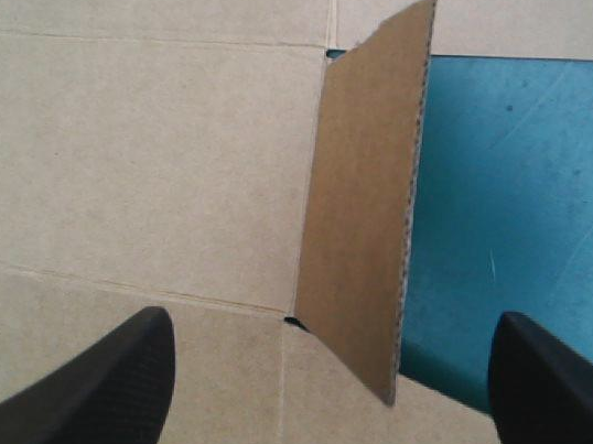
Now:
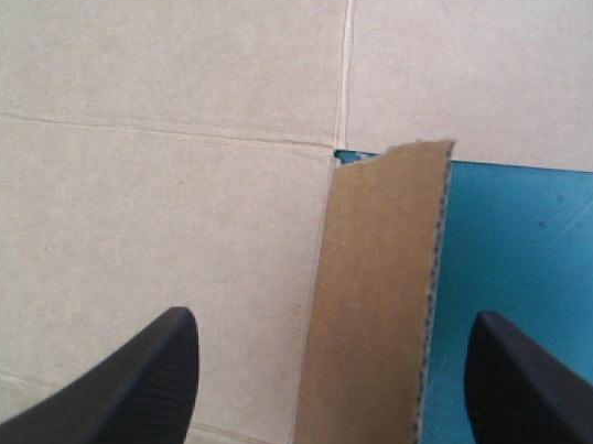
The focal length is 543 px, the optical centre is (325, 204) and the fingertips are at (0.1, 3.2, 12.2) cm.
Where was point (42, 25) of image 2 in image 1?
out of view
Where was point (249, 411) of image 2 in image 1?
[255, 283]
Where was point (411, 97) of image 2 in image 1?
out of view
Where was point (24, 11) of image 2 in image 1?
out of view
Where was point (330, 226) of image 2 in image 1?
[324, 115]
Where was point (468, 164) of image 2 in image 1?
[446, 58]
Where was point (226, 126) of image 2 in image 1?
[225, 32]
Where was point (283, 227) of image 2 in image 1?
[281, 122]
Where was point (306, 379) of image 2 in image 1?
[306, 248]
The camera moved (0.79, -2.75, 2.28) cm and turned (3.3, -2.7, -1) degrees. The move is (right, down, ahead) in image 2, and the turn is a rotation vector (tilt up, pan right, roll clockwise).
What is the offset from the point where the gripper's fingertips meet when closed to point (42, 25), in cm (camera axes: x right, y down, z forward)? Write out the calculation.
Same point in image 1: out of view, so can't triangulate
Depth by eye ≈ 21.5 cm
Right of the camera = (x − centre x) × depth / focal length = (42 − 325) × 21.5 / 543 = -11.2 cm
Down from the camera = (y − centre y) × depth / focal length = (25 − 204) × 21.5 / 543 = -7.1 cm
Offset = (right, down, depth) − fingertips = (-11.2, -7.1, 21.5) − (0.1, 3.2, 12.2) = (-11.3, -10.3, 9.3) cm
Would closing now pinch that exact spot? no
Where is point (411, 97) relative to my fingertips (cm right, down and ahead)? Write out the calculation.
Same point in image 1: out of view, so can't triangulate
Depth by eye ≈ 17.4 cm
Right of the camera = (x − centre x) × depth / focal length = (411 − 325) × 17.4 / 543 = 2.8 cm
Down from the camera = (y − centre y) × depth / focal length = (97 − 204) × 17.4 / 543 = -3.4 cm
Offset = (right, down, depth) − fingertips = (2.8, -3.4, 17.4) − (0.1, 3.2, 12.2) = (2.7, -6.6, 5.2) cm
Would closing now pinch that exact spot? no
